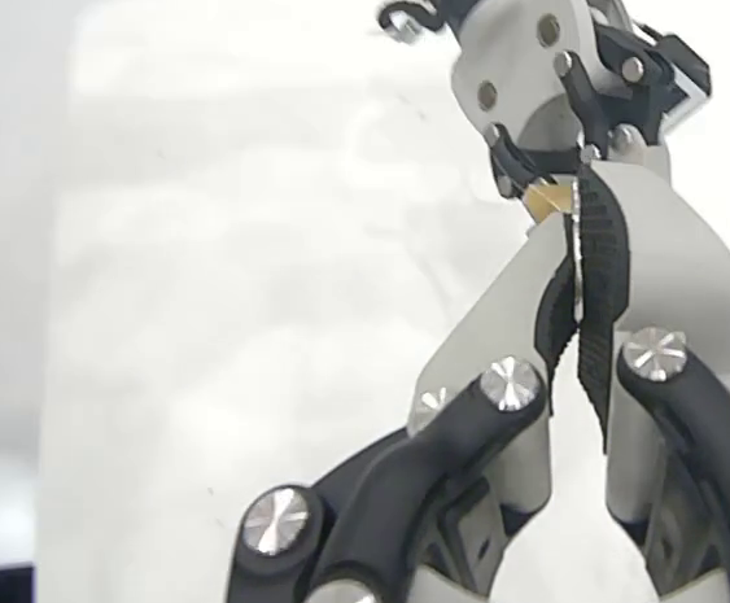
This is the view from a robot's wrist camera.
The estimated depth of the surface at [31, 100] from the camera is 160 cm.
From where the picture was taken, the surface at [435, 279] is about 41 cm away.
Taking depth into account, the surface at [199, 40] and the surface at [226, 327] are 28 cm apart.
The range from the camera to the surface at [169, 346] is 42 cm.
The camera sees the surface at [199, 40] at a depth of 56 cm.
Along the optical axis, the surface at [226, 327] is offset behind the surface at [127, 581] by 6 cm.
